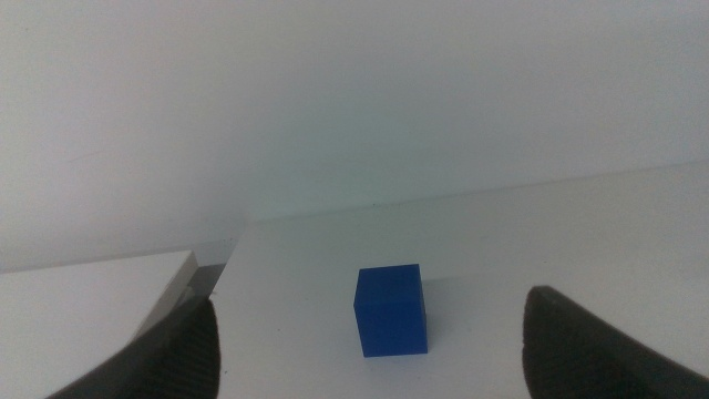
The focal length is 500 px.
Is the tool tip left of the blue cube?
yes

